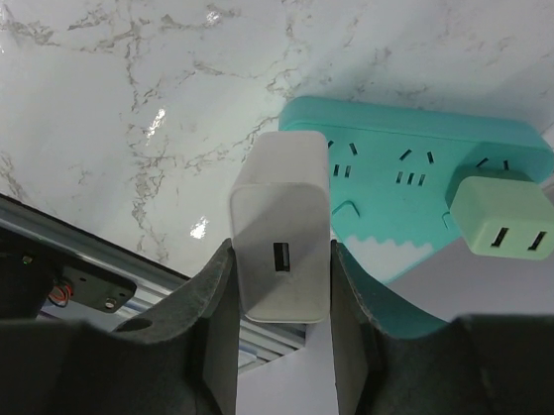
The image puts the surface at 420,124 at a depth of 20 centimetres.
The depth of the surface at 208,240 is 33 centimetres.
The distance between the camera and the surface at 208,387 comes out to 8 centimetres.
